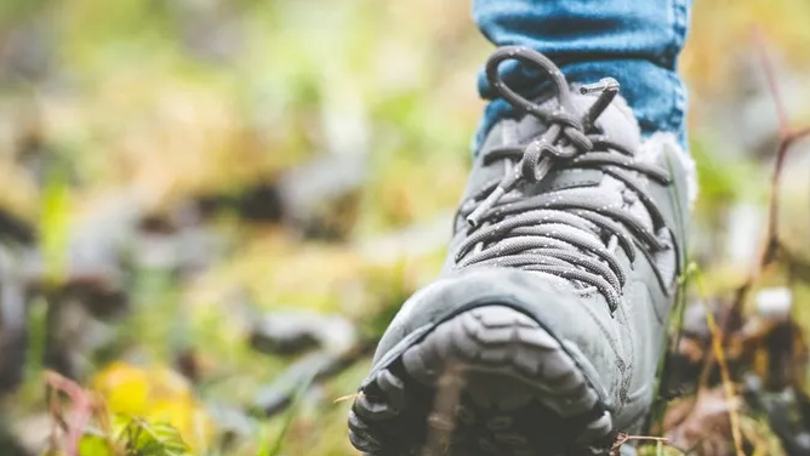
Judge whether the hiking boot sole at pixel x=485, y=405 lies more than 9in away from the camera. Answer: Yep
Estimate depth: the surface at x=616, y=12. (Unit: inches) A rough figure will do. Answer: 24in
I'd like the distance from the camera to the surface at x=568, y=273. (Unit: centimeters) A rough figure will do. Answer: 54cm
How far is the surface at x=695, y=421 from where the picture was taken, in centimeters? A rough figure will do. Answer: 63cm
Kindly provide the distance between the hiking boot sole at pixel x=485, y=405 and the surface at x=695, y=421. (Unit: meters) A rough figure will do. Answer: 0.18m
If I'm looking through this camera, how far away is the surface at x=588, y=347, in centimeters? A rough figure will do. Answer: 49cm
